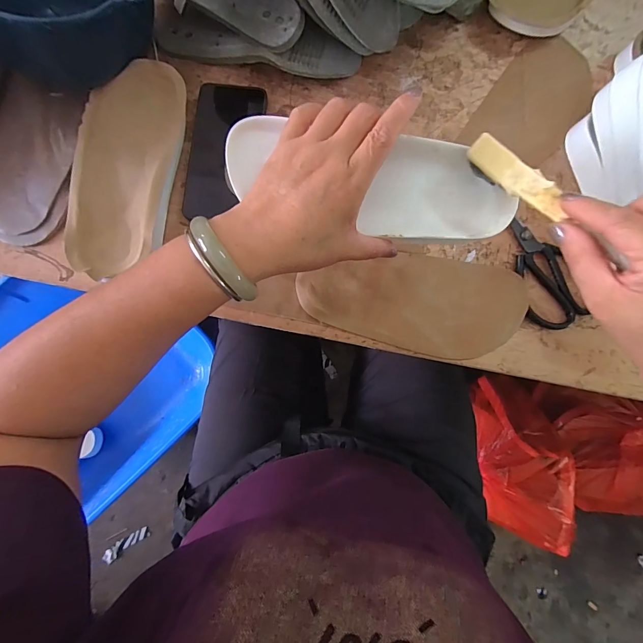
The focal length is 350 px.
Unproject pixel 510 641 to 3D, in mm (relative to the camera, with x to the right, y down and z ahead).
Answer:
(109, 184, 202)

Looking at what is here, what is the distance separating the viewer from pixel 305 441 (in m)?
0.446

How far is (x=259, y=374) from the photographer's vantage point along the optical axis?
1.690ft

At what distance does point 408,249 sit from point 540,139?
0.704 ft

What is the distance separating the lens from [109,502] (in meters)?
0.690

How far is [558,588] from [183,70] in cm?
148.0

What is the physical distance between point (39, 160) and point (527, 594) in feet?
4.742

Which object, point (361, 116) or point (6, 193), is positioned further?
point (6, 193)

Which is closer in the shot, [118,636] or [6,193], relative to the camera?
[118,636]

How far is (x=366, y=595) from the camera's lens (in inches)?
8.30

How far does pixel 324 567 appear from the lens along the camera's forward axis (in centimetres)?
21.5

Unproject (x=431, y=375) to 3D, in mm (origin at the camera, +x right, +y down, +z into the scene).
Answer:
(155, 76, 500)

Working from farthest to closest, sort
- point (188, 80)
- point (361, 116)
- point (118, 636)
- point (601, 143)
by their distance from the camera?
point (188, 80) > point (601, 143) > point (361, 116) > point (118, 636)

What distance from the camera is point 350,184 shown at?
23.6 centimetres

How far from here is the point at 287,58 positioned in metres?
0.392

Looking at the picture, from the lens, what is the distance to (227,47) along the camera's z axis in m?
0.412

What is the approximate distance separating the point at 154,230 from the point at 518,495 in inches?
35.89

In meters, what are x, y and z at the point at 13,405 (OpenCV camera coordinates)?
(-0.195, 0.053, 0.224)

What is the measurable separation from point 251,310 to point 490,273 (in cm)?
26.9

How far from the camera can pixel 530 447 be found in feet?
2.652

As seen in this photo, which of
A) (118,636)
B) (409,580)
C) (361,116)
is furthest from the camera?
(361,116)

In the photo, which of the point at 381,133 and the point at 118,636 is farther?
the point at 381,133

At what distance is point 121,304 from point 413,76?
426 mm
